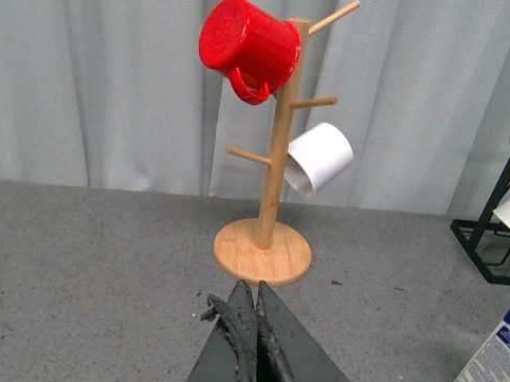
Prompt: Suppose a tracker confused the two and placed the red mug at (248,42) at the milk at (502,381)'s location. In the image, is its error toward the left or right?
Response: Right.

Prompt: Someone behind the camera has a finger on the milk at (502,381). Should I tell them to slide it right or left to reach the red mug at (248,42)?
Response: Left.

